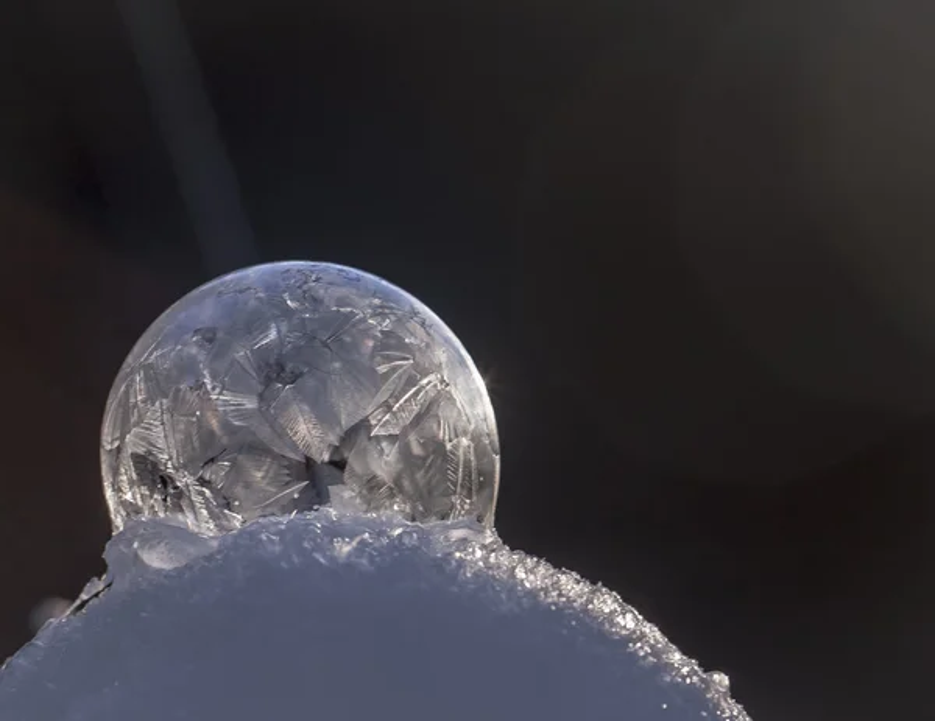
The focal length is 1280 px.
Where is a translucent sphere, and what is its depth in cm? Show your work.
Position in the image: (298, 405)
Edges: (105, 411), (488, 405)
Size in the image = sqrt((488 - 105)**2 + (411 - 405)**2) = 383 px
Real size ~ 4.0 cm
Distance = focal length * real size / size in the image = 1280 * 4.0 / 383 = 13.4 cm
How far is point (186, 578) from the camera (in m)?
0.096
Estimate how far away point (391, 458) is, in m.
0.133
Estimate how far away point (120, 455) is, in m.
0.136
